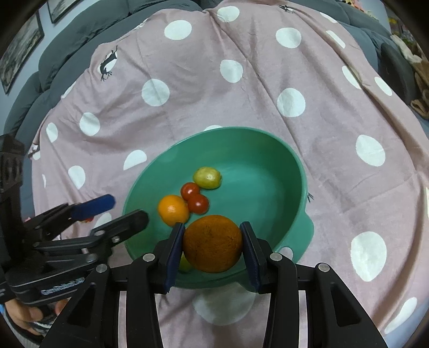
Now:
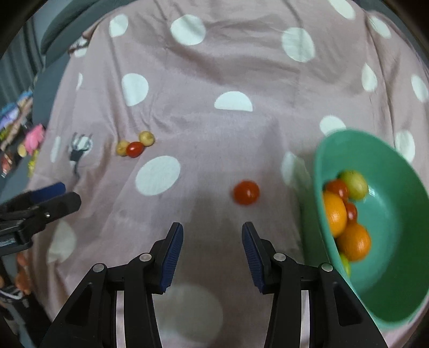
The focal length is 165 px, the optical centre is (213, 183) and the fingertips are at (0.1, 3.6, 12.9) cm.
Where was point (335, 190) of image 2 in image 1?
[185, 191]
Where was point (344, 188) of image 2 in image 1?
[192, 186]
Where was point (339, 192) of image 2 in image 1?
[188, 191]
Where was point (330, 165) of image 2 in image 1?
[183, 174]
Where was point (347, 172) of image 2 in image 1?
[198, 171]
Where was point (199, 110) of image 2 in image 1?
[116, 176]
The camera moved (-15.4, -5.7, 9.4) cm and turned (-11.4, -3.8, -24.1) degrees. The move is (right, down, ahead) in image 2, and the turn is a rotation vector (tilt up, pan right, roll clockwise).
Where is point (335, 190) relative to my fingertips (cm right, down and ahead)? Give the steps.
In image 1: (185, 191)
Lens distortion: too large to triangulate
Depth by eye ≈ 14.9 cm
Right of the camera ≈ 13.8 cm
Down from the camera ≈ 0.9 cm
Offset = (right, down, depth) - fingertips = (13.8, 0.9, 14.9) - (0.1, 3.6, 12.9) = (13.7, -2.7, 2.0) cm
Is that point where the fingertips would close? no
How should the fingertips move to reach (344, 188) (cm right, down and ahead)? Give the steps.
In image 1: (192, 186)
Lens distortion: too large to triangulate
Depth by eye ≈ 14.7 cm
Right of the camera ≈ 15.1 cm
Down from the camera ≈ 0.6 cm
Offset = (right, down, depth) - fingertips = (15.1, 0.6, 14.7) - (0.1, 3.6, 12.9) = (15.0, -3.0, 1.8) cm
Is that point where the fingertips would close? no
